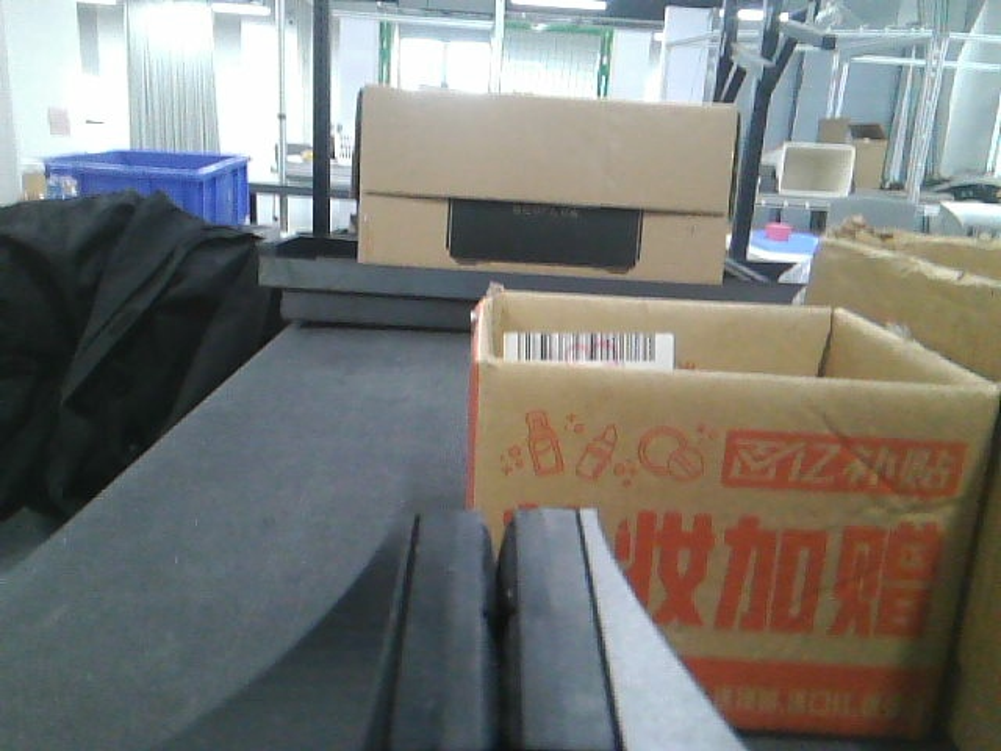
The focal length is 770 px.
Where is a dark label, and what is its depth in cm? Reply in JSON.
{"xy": [545, 235], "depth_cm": 95.6}
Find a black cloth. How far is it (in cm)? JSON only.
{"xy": [108, 343], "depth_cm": 113.2}
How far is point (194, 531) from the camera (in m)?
0.487
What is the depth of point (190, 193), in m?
1.605
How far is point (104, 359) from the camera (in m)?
1.134
